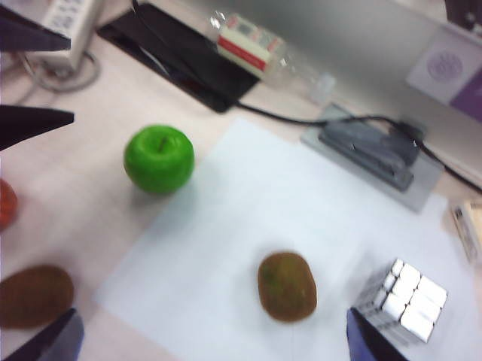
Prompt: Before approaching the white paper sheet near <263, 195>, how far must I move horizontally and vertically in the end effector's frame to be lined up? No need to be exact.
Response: 3 centimeters to the right / 16 centimeters down

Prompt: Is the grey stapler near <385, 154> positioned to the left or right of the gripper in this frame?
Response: right

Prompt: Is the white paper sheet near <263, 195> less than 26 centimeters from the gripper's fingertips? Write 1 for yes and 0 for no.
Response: 0

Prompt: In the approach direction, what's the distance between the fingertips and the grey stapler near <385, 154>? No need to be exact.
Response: 33 centimeters

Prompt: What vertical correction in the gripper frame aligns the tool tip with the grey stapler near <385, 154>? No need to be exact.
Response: 12 centimeters down

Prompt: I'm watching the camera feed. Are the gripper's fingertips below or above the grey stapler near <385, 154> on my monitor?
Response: below

